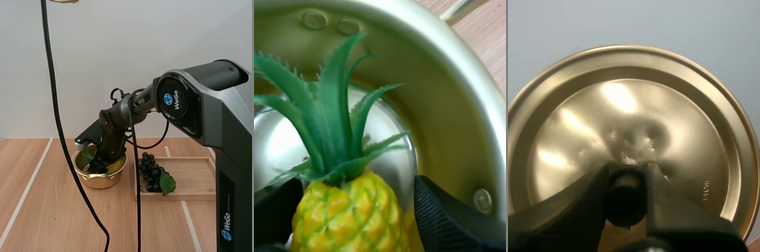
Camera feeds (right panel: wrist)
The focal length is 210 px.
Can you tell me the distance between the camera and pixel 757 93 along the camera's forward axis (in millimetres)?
416

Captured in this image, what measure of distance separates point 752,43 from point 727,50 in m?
0.058

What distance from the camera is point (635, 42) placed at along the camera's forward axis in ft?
1.130

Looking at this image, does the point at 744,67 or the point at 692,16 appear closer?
the point at 692,16

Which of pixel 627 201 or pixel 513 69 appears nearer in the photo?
pixel 627 201

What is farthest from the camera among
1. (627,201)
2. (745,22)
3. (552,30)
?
(745,22)

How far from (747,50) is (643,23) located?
0.213m

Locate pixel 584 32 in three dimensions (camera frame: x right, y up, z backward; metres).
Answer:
(-0.079, 0.149, -0.330)

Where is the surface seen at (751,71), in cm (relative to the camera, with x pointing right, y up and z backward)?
(24.1, 11.2, -39.9)

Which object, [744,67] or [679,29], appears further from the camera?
[744,67]

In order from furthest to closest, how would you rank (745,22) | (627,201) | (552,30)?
(745,22) > (552,30) > (627,201)

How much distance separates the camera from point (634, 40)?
0.343 meters

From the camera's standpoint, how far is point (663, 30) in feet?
1.140

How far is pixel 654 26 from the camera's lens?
1.128 feet

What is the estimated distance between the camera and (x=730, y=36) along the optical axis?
0.371m

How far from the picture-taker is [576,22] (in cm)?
32.6

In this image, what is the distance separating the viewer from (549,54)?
331 mm

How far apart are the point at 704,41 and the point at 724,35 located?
4.5 cm

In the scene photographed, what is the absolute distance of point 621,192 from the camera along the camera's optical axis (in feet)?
0.370

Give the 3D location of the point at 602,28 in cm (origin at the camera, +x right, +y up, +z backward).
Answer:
(-5.0, 15.7, -33.3)

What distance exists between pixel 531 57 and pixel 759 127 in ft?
1.550

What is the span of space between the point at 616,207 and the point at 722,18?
38.7 centimetres

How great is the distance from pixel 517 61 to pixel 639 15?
207 mm
